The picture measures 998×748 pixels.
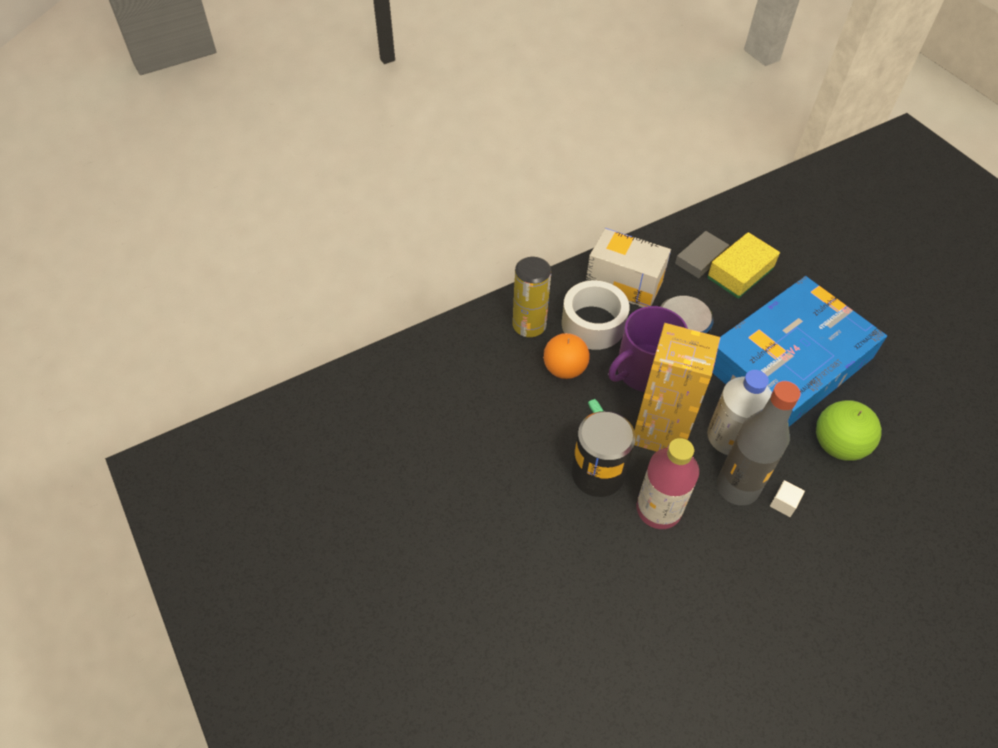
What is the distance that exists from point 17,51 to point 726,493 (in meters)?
3.200

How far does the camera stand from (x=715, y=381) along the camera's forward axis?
125.8 cm

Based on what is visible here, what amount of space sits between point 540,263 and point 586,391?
0.203 metres

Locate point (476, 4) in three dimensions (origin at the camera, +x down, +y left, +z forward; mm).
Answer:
(-1487, 89, 3335)

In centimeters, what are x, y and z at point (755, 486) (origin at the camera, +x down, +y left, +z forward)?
(14.8, -33.8, 109.2)

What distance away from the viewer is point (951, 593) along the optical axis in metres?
1.065

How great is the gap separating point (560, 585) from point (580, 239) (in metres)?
1.660

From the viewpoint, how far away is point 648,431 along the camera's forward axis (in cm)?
115.1

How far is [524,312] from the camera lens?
1253 mm

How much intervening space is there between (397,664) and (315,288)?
1.605 metres

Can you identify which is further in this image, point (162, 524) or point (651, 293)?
point (651, 293)

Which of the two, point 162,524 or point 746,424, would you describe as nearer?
point 746,424

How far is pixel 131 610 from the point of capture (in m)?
1.863

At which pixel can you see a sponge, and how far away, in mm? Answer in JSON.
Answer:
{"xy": [743, 265], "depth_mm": 1345}

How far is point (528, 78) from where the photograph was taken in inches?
120.04

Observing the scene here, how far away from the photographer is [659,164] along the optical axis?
2776 millimetres

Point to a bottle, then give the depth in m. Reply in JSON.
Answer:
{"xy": [758, 447], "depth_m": 1.022}

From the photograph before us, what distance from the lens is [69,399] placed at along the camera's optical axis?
86.36 inches
